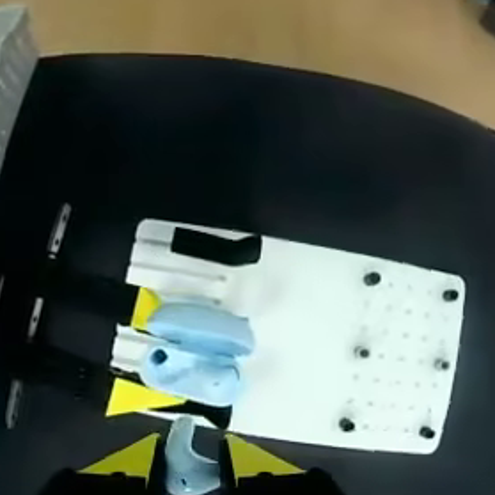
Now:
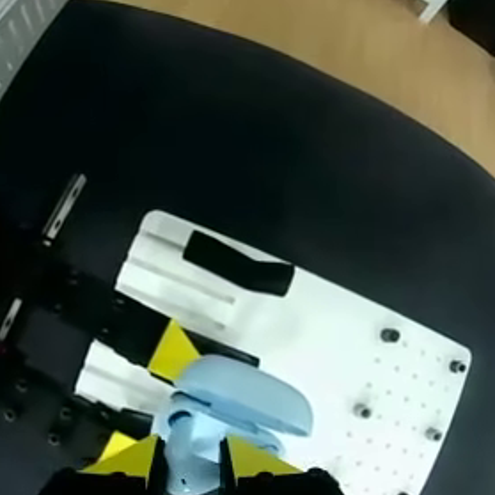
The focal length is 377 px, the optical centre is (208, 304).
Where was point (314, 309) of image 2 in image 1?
[294, 269]
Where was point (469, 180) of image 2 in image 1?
[425, 121]
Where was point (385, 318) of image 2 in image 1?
[364, 264]
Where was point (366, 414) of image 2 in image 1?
[366, 354]
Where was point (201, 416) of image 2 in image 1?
[173, 351]
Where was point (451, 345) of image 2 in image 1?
[439, 275]
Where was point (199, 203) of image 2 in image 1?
[180, 204]
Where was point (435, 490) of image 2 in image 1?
[459, 421]
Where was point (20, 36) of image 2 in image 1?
[5, 105]
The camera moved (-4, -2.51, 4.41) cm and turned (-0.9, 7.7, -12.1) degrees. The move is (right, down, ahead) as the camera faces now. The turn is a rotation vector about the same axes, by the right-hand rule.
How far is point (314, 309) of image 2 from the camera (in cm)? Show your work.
Match in image 1: (294, 269)
Lens distortion: small
Without the rotation = (294, 269) rotated by (0.9, -7.7, 12.1) degrees = (248, 277)
Parallax in x = 248 - 314 = -66 px
Pixels from centre = 248 - 208 = 40 px
Depth = (focal length · move right - pixels from centre · move ahead) / parallax = (377 · (-4) - 40 · 4.41) / (-66) = (-1508 - 176.4) / (-66) = -1684.4 / (-66) = 25.5 cm
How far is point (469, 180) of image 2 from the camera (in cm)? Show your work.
Match in image 1: (425, 121)
Lens distortion: too large to triangulate
Estimated depth ≈ 28.9 cm
